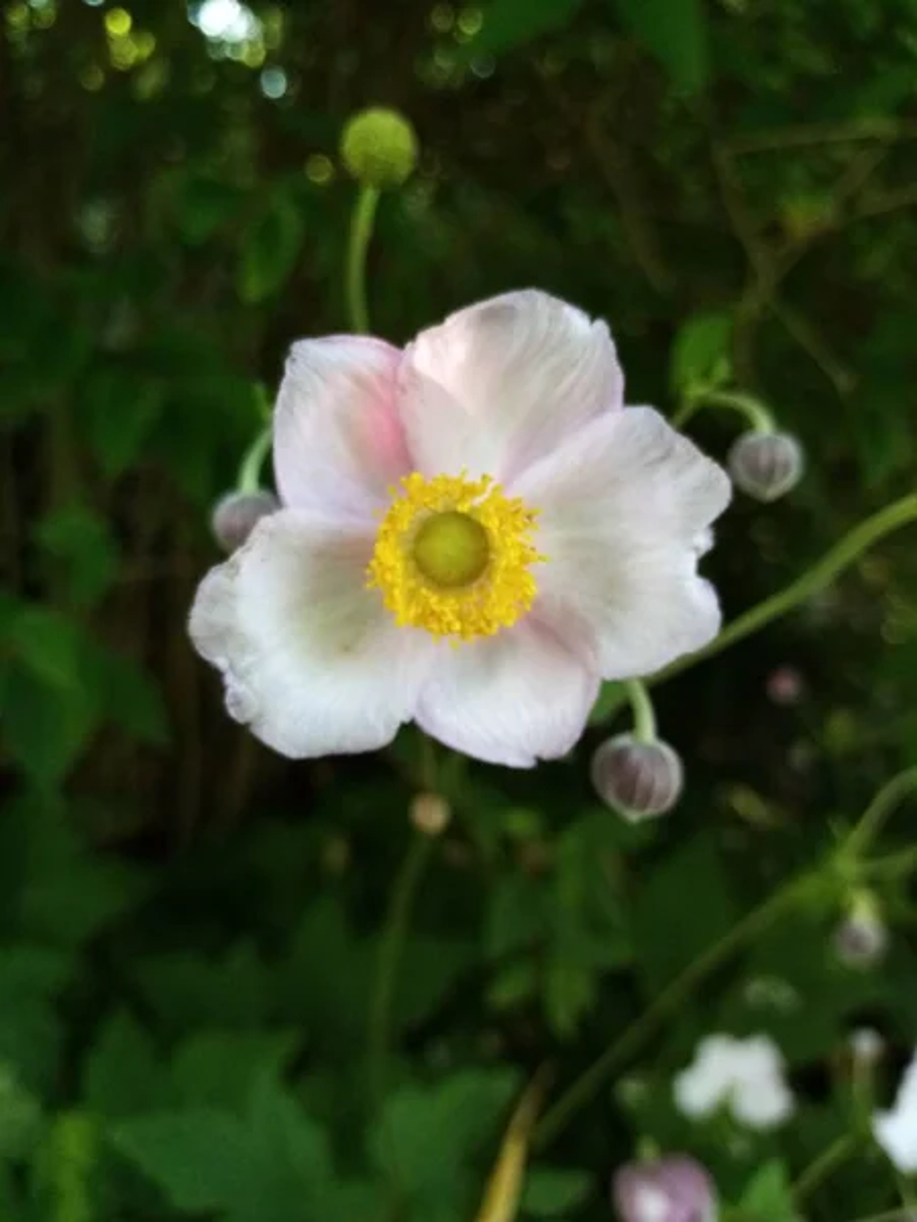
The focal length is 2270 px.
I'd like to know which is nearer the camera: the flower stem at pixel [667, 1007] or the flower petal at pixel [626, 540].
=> The flower petal.
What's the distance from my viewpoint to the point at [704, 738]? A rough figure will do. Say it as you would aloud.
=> Forty-eight centimetres.
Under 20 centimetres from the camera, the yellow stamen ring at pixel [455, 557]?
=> No.
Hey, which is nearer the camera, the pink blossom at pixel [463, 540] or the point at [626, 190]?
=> The pink blossom at pixel [463, 540].
